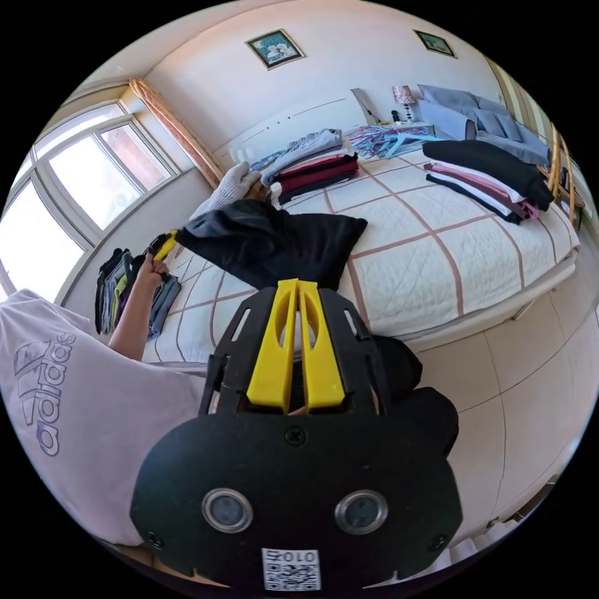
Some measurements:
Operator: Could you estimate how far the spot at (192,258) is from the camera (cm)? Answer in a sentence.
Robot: The distance between the lens and the spot at (192,258) is 77.7 centimeters.
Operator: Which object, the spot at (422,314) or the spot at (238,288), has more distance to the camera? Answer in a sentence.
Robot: In terms of distance to the camera, between the spot at (422,314) and the spot at (238,288) the larger belongs to the spot at (238,288).
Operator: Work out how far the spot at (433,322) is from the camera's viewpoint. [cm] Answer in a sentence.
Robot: The estimated depth of the spot at (433,322) from the camera is 24.9 centimeters.
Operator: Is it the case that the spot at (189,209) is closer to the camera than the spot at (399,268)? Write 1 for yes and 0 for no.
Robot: 0
